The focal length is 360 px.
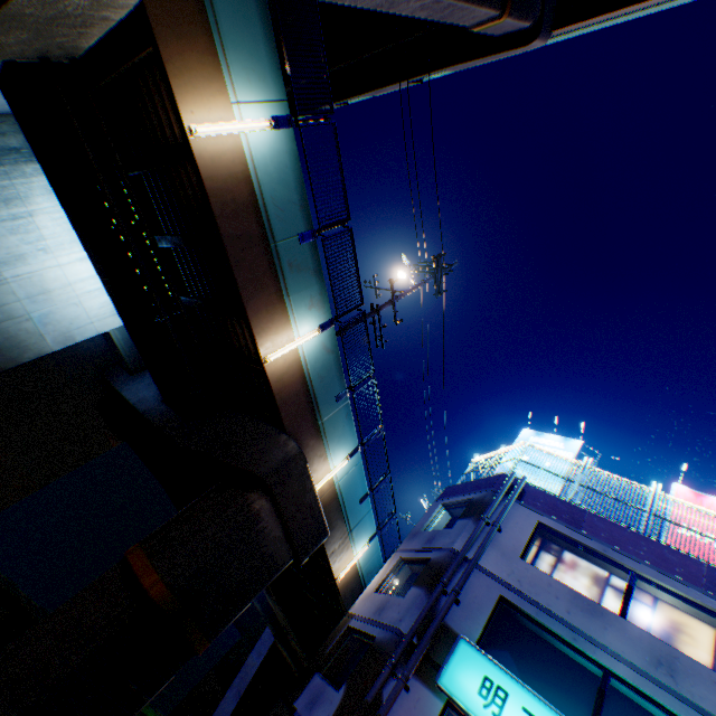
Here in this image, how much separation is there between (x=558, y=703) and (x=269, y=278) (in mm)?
12740

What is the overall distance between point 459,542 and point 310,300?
9.41 m

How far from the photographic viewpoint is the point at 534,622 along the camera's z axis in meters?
9.96

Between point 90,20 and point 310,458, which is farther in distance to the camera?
point 310,458

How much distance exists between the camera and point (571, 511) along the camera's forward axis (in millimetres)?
12445

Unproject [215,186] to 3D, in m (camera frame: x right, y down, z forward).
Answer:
(-2.94, -3.54, 7.37)

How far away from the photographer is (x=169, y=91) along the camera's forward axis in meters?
6.54

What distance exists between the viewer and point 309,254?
31.1 ft

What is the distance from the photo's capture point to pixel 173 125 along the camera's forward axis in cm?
736

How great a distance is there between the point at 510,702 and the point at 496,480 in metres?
6.75

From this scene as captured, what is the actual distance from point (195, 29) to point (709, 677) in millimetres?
17594

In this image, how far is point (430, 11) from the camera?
10.7m

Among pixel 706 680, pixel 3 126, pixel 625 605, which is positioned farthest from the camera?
pixel 3 126

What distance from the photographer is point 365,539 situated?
49.7 ft

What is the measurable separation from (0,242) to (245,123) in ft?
32.7

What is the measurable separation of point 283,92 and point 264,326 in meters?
5.24

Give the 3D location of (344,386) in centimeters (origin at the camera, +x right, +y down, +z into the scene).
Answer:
(-46, 94, 1179)

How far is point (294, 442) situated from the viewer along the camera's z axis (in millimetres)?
10102

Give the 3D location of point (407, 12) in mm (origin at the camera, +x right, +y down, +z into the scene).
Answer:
(1459, -10115, 10492)

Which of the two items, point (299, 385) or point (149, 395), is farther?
point (149, 395)

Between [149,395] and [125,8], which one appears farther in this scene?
[149,395]

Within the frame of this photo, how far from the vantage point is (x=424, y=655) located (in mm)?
9594

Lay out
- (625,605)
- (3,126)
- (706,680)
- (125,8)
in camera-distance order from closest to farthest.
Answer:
1. (125,8)
2. (706,680)
3. (625,605)
4. (3,126)
